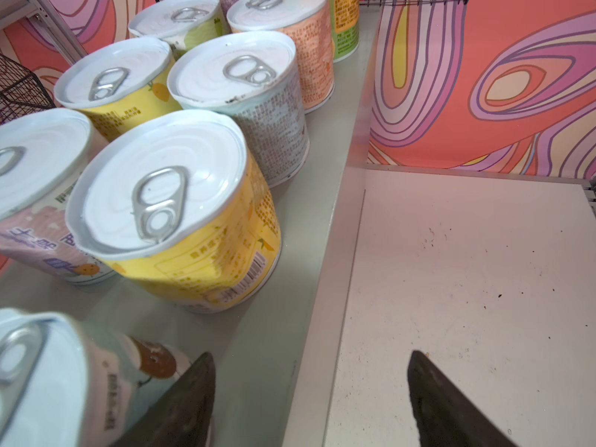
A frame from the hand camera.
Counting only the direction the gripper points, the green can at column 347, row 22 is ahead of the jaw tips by 21.5 cm.
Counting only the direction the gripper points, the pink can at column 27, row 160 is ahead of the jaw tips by 6.4 cm.
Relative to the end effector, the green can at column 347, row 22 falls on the right.
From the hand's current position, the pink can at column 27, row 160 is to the left.
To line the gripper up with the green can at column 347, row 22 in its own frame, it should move 4.0 cm right and 13.7 cm up.
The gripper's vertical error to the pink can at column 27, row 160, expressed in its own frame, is 5.7 cm up.
